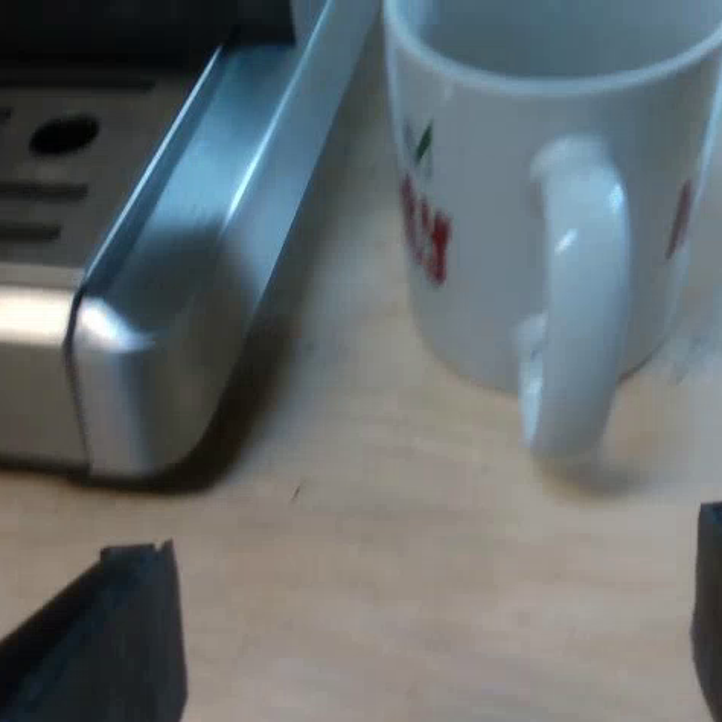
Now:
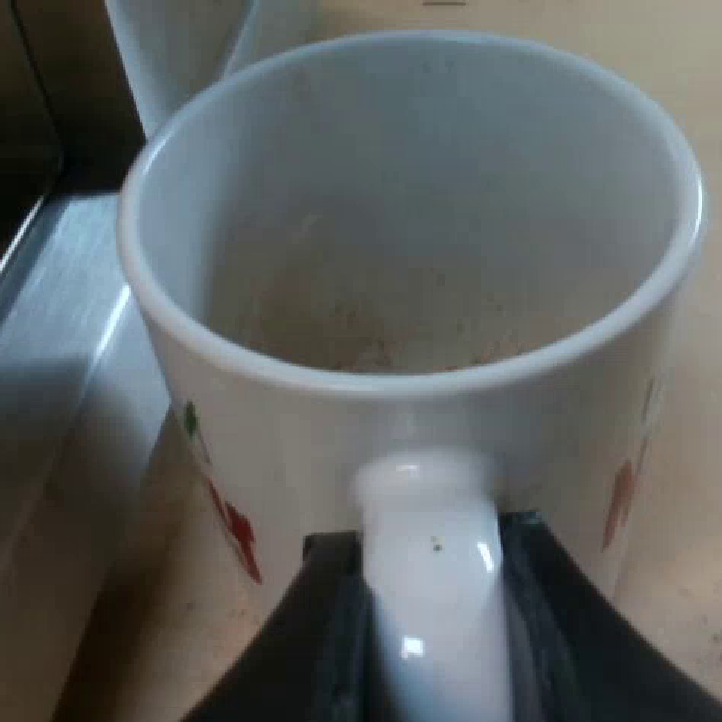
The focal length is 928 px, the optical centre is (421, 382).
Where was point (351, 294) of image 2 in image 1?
hidden
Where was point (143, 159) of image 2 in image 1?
out of view
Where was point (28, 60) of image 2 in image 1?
out of view
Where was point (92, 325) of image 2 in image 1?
[257, 130]
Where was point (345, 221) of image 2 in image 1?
hidden
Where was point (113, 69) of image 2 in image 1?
out of view
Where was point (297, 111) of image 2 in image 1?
out of view
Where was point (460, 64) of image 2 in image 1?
out of view
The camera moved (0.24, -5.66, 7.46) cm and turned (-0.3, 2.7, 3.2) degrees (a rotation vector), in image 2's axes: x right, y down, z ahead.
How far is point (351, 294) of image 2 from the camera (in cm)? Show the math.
Same point in image 1: hidden, so can't triangulate
Depth by eye: about 18.1 cm
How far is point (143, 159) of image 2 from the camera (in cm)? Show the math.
Same point in image 1: out of view, so can't triangulate
Depth by eye: about 13.5 cm
